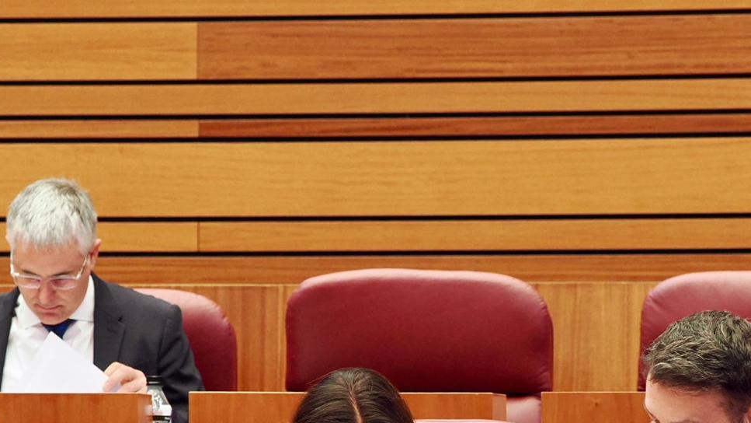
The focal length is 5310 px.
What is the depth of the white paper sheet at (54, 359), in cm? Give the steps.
Opposite edges: (3, 379), (106, 378)
Real span ≈ 15.0 cm
Apparent span = √((106 − 3)² + (379 − 378)²) = 103 px
Depth = focal length × real span ÷ apparent span = 5310 × 15.0 ÷ 103 = 773.3 cm
